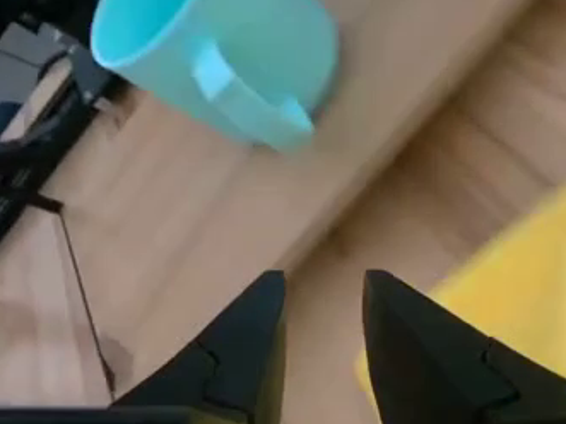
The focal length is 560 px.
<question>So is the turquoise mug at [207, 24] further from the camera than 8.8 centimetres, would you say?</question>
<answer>Yes.</answer>
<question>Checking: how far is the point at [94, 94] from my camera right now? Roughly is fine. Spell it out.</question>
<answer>Fifty centimetres.</answer>
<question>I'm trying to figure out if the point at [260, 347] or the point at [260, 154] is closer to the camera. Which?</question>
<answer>The point at [260, 347].</answer>
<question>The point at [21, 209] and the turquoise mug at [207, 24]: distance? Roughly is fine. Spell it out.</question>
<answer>Forty-six centimetres.</answer>
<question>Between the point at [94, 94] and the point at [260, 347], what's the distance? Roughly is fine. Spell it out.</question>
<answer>Forty-eight centimetres.</answer>
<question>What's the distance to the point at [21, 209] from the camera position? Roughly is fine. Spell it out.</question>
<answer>Fifty-nine centimetres.</answer>
